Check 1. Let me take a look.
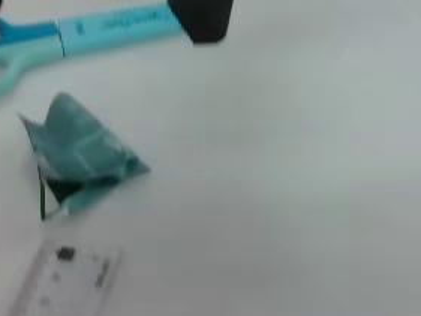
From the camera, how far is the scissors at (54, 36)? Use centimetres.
around 37.3 centimetres

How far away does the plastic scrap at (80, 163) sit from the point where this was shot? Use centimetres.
around 32.7 centimetres

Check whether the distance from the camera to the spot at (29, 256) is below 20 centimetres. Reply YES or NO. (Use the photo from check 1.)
NO

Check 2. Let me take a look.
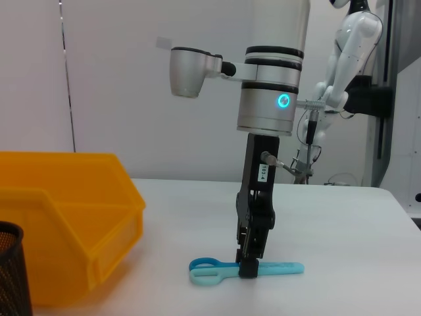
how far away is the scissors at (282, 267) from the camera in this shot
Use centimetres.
around 42.8 centimetres

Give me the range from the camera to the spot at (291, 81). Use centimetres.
around 35.7 centimetres

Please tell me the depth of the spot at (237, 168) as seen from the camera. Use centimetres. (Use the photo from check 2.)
around 78.8 centimetres

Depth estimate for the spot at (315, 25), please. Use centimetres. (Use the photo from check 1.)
around 38.3 centimetres

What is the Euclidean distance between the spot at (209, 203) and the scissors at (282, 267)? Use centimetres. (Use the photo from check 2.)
around 23.2 centimetres

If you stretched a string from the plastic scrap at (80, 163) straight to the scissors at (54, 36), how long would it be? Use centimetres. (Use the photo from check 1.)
around 7.2 centimetres

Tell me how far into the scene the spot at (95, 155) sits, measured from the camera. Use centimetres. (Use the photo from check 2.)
around 46.4 centimetres

